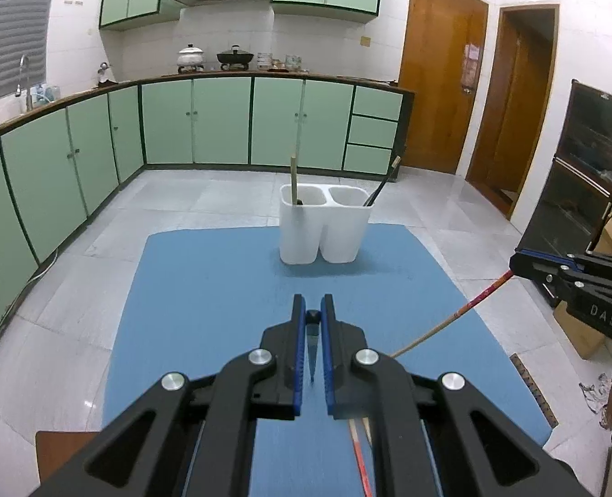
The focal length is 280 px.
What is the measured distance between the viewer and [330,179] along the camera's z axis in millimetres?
2155

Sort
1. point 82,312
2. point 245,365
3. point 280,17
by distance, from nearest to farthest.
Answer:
1. point 245,365
2. point 82,312
3. point 280,17

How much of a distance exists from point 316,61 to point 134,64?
5.992 ft

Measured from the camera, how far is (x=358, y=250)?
54.8 cm

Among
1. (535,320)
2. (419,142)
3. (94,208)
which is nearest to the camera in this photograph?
(535,320)

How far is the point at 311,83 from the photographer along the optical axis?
1.755m

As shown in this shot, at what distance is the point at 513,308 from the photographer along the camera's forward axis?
112.9cm

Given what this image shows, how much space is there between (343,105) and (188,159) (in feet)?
4.297

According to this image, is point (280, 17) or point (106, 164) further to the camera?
point (280, 17)

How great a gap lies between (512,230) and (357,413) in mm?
2456

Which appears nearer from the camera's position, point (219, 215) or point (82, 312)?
point (82, 312)

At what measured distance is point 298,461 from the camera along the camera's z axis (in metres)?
0.233

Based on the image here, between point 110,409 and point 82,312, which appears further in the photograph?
point 82,312

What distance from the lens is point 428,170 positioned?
8.955ft

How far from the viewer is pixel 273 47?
1.995 meters

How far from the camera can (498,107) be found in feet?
6.989

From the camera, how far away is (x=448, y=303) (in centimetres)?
44.9

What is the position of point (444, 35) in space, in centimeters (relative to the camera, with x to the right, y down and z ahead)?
(133.6, -205.0, 185.5)

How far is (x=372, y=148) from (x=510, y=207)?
1506mm

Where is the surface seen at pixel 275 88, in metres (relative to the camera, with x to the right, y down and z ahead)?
(-0.230, -1.153, 1.772)

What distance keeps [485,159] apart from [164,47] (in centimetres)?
351.8

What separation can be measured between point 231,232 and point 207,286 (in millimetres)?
155

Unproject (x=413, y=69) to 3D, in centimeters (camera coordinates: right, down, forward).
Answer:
(101.9, -169.3, 210.6)
